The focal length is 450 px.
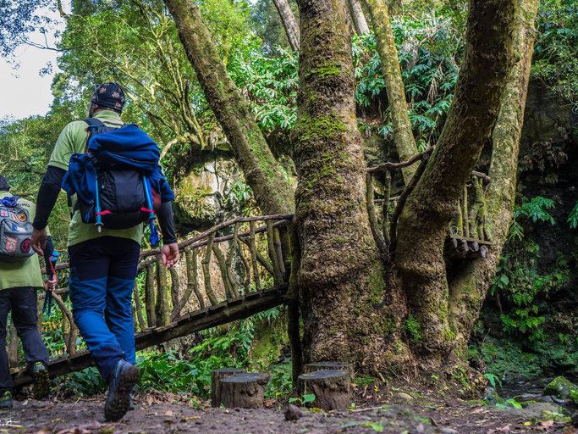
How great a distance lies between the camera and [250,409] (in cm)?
295

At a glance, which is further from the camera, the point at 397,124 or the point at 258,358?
the point at 258,358

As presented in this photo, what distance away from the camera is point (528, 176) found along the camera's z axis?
920 cm

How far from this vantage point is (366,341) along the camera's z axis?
13.0ft

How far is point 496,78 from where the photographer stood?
3149 mm

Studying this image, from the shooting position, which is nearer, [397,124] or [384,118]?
[397,124]

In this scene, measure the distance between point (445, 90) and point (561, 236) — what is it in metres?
3.72

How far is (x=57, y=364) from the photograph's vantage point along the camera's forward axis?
13.0 ft

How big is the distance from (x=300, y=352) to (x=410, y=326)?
1.55 meters

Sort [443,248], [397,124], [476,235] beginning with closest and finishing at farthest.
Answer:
[443,248] → [476,235] → [397,124]

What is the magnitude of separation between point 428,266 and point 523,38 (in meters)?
3.78

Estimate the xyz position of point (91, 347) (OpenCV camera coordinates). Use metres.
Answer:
(-1.07, 0.71, 2.43)

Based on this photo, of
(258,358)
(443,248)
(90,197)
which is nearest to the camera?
(90,197)

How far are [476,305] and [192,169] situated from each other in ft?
28.1

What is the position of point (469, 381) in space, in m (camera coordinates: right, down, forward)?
(1.70, 1.56, 4.29)

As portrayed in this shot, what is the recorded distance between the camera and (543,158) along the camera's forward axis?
8.87 m

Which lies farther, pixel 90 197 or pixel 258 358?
pixel 258 358

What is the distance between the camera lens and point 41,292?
15.3ft

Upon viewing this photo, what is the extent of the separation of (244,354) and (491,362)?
4754 millimetres

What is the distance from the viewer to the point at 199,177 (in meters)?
11.6

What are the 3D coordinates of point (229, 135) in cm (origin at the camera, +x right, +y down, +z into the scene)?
(-74, -102, 564)

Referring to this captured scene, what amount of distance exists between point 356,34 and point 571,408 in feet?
31.3

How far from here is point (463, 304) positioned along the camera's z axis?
4.90 meters
